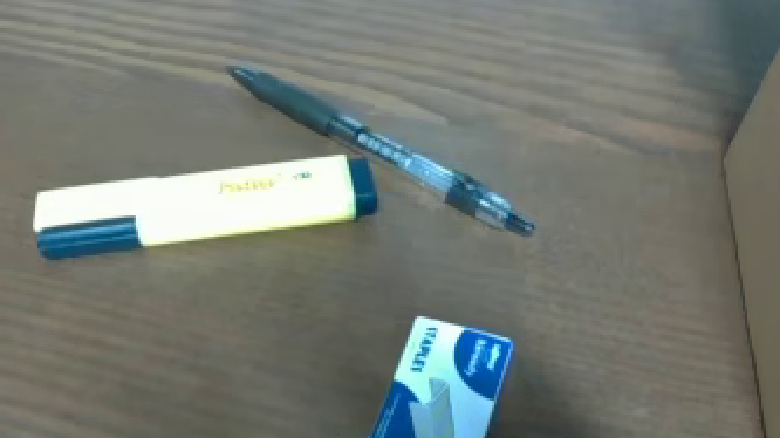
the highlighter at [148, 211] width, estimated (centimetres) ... 2.2
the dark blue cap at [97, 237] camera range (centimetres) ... 25.6
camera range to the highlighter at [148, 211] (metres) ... 0.259
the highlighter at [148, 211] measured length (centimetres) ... 11.5
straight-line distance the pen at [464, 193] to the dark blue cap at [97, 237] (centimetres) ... 12.9
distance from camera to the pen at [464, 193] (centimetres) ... 27.9
